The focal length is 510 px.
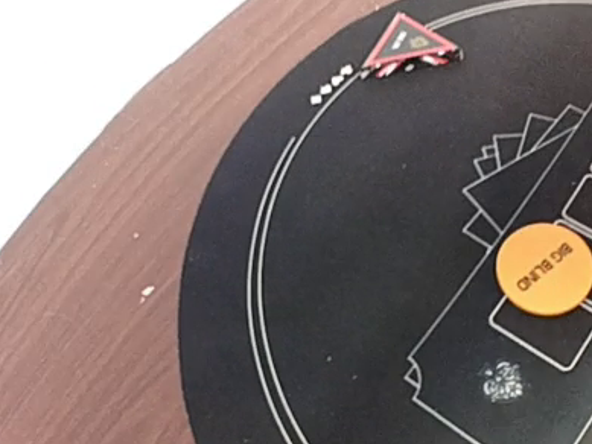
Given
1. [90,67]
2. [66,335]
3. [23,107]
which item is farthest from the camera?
[90,67]

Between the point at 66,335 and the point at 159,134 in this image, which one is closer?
the point at 66,335

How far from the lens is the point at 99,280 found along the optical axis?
0.330 meters

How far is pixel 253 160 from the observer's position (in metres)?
0.334

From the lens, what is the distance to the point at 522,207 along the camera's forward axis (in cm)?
24.9

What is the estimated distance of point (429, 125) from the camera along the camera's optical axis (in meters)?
0.300

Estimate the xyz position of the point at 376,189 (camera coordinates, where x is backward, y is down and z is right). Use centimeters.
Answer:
(-28.7, -1.9, 4.5)

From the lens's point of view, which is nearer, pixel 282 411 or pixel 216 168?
pixel 282 411

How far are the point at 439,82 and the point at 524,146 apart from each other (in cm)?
7.7

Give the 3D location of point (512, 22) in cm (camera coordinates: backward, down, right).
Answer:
(-32.9, -14.8, 15.1)

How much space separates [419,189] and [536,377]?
0.122m

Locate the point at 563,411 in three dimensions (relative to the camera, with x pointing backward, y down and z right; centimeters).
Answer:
(-18.9, 8.1, 11.5)

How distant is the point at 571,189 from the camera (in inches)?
9.63

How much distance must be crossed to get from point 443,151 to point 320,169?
0.074m

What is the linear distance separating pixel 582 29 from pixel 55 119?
415 millimetres

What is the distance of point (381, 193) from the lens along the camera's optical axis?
0.932 ft

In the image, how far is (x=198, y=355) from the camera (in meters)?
0.269

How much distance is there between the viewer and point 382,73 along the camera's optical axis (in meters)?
0.337

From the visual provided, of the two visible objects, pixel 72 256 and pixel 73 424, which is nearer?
pixel 73 424

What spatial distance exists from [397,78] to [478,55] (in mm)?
58

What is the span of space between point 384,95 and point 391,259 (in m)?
0.124

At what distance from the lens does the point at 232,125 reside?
1.199 feet

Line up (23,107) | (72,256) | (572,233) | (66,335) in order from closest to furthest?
(572,233) → (66,335) → (72,256) → (23,107)
